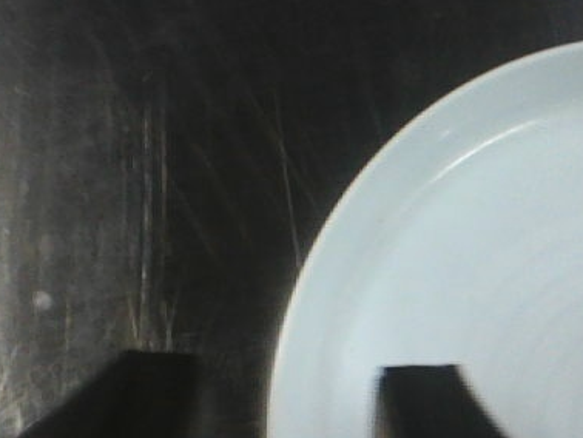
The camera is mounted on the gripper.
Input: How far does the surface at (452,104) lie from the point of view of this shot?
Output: 0.186 metres.
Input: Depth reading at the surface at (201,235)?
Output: 0.186 metres.
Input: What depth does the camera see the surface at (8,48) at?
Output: 0.196 metres.
